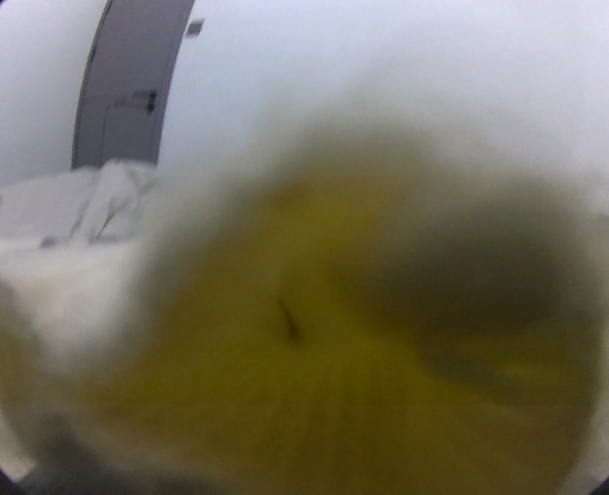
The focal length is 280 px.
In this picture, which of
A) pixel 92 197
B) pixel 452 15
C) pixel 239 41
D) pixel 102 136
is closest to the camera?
pixel 92 197

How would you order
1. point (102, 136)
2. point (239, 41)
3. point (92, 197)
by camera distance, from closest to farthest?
point (92, 197), point (239, 41), point (102, 136)

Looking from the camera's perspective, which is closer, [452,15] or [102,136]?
[452,15]

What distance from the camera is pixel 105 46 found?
1.086m

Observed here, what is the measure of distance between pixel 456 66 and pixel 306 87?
2.041 feet

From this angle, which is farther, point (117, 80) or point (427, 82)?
point (117, 80)

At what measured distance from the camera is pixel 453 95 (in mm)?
913

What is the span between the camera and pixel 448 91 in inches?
35.86

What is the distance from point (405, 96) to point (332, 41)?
1.231ft

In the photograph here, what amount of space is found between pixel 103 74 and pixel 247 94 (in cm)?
105.4

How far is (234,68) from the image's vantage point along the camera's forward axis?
1040mm

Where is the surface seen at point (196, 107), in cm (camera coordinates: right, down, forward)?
(-51.3, -58.9, 110.9)

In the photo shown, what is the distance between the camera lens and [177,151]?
3.837 feet

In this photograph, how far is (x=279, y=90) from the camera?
1037 mm

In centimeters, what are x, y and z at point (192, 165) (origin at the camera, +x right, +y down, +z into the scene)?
(-53.5, -33.0, 117.0)

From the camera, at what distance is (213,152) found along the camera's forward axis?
114.1 centimetres

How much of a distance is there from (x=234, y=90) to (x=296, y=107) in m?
0.295

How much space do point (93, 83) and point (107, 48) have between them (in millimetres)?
238

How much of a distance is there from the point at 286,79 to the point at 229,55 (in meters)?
0.305

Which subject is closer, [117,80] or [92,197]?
[92,197]

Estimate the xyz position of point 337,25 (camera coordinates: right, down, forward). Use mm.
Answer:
(110, -875, 919)

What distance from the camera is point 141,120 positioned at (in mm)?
1173

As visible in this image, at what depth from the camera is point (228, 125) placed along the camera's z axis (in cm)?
110.5
